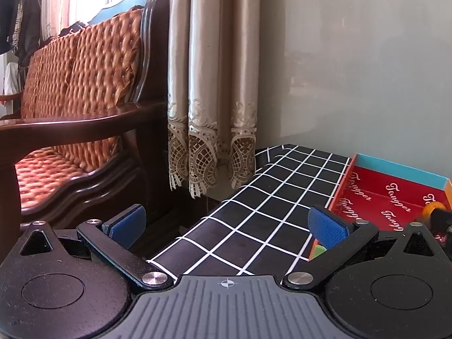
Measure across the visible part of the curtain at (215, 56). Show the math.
Physical size ≈ 19.8 cm
Opposite edges: (168, 56), (258, 57)
Size in the image = √((258 - 168)² + (57 - 56)²) = 90 px
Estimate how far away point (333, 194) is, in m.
0.346
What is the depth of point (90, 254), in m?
0.079
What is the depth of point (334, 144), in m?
0.543
